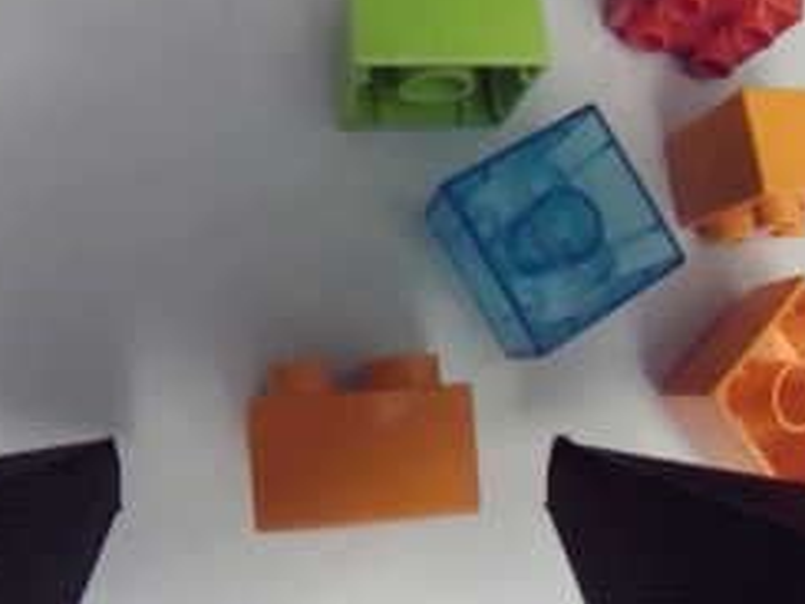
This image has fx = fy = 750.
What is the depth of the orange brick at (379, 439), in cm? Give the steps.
Real size ≈ 3.1 cm
Edges: (253, 449), (473, 432)
Size in the image = √((473 − 253)² + (449 − 432)²) = 221 px
Distance from the camera = focal length × real size ÷ size in the image = 750 × 3.1 ÷ 221 = 10.5 cm
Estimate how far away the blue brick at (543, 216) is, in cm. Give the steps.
Real size ≈ 3.0 cm
Edges: (505, 151), (600, 314)
Size in the image = √((600 − 505)² + (314 − 151)²) = 189 px
Distance from the camera = focal length × real size ÷ size in the image = 750 × 3.0 ÷ 189 = 11.9 cm
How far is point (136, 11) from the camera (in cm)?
14.2
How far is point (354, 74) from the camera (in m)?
0.114
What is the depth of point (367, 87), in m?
0.133
